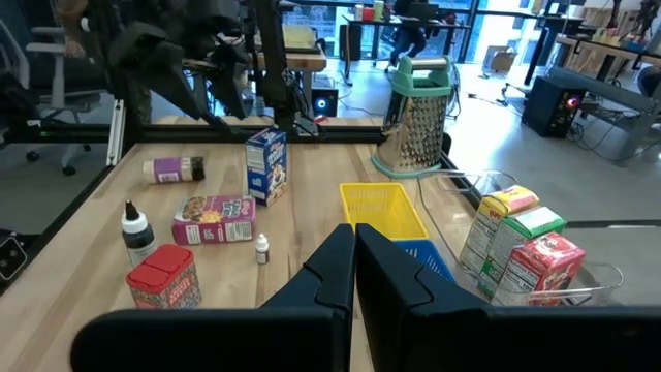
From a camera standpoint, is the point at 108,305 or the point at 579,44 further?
the point at 579,44

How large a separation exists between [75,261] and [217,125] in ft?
1.457

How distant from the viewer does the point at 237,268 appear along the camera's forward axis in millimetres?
484

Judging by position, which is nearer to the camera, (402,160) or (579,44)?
(402,160)

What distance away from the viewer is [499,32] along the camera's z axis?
4.506 metres

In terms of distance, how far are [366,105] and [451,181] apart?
2.532m

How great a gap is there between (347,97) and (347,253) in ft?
11.058

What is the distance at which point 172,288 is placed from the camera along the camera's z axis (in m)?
0.369

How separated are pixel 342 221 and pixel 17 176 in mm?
2661

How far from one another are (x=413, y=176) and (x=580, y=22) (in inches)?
144.35

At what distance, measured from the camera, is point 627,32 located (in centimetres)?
270.0

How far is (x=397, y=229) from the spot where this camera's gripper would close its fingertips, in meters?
0.474

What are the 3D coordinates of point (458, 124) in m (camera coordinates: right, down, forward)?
(1.312, -0.627, 3.361)

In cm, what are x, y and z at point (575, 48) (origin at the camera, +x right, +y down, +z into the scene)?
(218.7, -122.2, 291.7)

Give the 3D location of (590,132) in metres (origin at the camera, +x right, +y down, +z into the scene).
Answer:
(2.496, -0.513, 3.148)

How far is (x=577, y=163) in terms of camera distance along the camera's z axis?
9.059 feet

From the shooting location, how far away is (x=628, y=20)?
282.7 centimetres

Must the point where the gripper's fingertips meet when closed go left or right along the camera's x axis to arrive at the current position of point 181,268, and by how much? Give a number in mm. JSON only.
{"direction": "left", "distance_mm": 175}

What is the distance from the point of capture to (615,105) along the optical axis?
295.5cm

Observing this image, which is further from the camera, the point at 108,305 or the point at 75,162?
the point at 75,162

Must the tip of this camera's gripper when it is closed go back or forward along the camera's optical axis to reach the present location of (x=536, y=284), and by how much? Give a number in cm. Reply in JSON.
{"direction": "forward", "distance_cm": 24.5}

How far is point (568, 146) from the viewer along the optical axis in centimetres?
306.5

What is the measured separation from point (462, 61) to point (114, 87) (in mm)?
4804

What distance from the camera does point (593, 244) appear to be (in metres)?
1.950

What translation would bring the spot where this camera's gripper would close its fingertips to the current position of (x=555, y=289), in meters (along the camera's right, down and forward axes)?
(0.241, 0.095, 0.257)

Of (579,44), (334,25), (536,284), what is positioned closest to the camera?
(536,284)

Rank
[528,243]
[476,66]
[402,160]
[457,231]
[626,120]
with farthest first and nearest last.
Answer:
[476,66]
[626,120]
[402,160]
[457,231]
[528,243]
